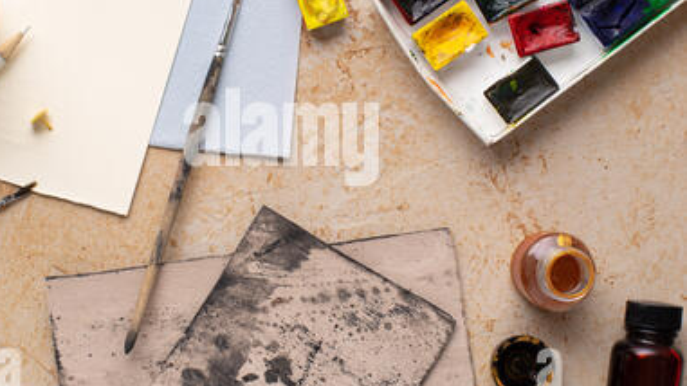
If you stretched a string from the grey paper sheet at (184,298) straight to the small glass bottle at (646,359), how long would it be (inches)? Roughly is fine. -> about 8 inches
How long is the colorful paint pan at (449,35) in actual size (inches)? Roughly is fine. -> about 1 inch
